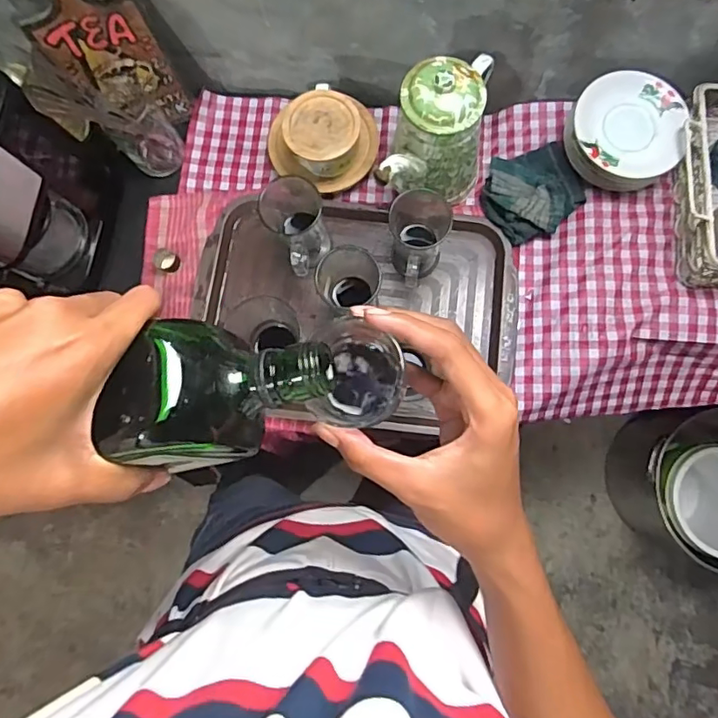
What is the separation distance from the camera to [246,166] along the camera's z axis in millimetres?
801

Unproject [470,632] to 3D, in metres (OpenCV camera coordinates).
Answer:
(0.075, 0.178, 0.379)

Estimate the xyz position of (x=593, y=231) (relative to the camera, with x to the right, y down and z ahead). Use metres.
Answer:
(0.324, -0.178, 0.717)

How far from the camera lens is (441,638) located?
36.7 cm

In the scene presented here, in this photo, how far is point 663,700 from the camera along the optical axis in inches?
53.28

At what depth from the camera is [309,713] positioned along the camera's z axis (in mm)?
278

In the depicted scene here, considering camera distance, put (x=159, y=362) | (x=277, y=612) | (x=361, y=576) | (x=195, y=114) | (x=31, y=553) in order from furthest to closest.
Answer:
(x=31, y=553), (x=195, y=114), (x=361, y=576), (x=277, y=612), (x=159, y=362)

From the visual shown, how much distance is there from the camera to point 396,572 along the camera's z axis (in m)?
0.462

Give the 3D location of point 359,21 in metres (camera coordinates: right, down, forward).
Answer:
(0.000, -0.435, 0.656)

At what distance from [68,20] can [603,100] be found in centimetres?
68.6

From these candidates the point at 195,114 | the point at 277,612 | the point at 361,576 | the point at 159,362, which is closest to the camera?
the point at 159,362

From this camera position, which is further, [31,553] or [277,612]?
[31,553]

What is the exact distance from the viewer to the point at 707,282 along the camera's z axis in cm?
68.6

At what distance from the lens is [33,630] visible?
148.2 centimetres

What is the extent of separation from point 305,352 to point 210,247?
0.564 meters

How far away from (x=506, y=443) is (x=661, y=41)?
0.640 m

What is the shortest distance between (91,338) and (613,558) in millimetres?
1453

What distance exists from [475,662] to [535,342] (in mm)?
446

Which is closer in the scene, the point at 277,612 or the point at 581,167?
the point at 277,612

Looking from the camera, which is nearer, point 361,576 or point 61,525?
point 361,576

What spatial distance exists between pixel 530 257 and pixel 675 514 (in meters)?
0.721

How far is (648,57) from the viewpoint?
0.648m

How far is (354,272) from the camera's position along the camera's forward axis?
0.693m
